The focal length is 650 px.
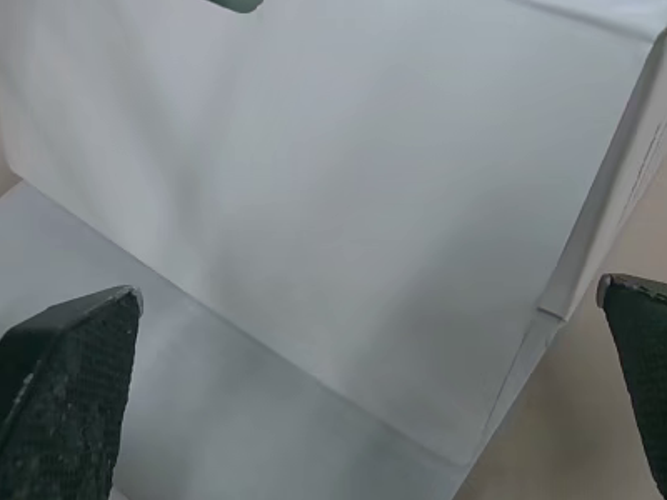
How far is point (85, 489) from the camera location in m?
0.077

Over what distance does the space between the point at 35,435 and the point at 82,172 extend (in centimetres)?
11.9

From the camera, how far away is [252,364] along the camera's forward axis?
15.6cm

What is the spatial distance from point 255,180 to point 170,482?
0.071m

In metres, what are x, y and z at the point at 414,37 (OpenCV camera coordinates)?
(0.012, -0.031, 0.096)

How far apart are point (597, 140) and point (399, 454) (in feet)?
0.269

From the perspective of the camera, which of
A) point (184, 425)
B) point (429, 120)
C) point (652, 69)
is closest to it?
point (652, 69)

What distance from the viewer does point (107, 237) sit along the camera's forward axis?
0.595 ft

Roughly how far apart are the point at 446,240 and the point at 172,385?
8.2 centimetres

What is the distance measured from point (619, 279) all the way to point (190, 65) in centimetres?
8.5

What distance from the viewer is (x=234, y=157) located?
0.427 feet

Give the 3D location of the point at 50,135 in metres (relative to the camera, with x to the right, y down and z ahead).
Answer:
(-0.075, -0.030, 0.171)

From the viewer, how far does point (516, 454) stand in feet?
0.449

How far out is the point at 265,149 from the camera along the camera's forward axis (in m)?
0.124

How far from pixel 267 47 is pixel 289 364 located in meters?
0.075

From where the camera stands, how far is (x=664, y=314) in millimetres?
85

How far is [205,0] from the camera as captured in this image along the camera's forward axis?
0.116 meters

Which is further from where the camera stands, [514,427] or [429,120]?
[514,427]

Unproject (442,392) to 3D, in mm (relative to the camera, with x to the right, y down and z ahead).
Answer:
(21, 28, 128)

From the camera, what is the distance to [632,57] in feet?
0.257

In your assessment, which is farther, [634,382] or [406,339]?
[406,339]

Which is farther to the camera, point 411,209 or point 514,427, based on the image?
point 514,427

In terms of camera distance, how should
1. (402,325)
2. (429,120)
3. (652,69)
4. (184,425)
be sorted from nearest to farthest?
(652,69) → (429,120) → (402,325) → (184,425)
